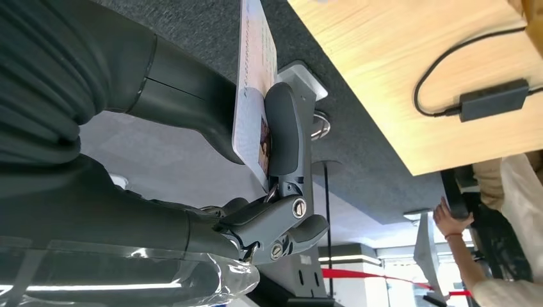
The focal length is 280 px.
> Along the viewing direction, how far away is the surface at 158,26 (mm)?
That's 1220mm.
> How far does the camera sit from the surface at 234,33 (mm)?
1254mm from the camera.
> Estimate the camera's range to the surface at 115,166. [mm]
Maybe 2743mm.
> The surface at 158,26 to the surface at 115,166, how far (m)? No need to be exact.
They're about 1.97m apart.
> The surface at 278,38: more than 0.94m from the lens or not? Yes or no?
Yes
